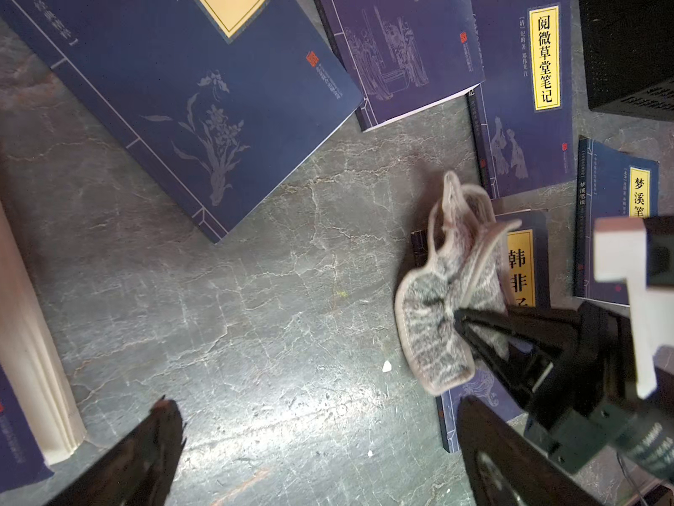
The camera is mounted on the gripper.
If each half of the frame held a separate inventory, which half's inventory, right or left, would be missing the yellow label at [543, 18]?
left
If the photo were rotated 90 degrees counterclockwise, would the yellow label at [543, 18] appear below or above the book at [217, 85]?
above
If you ran a tape measure from the lens to each object, which of the yellow label at [543, 18] or the book at [217, 85] would give the larger reading?
the yellow label
Rebuilding this photo as paper cutout layers, should the yellow label at [543, 18] be placed behind the book at [217, 85]?
yes
To centre the grey cloth at [462, 278] in a zoomed-in view, which direction should the image itself be dragged, left or right?
left
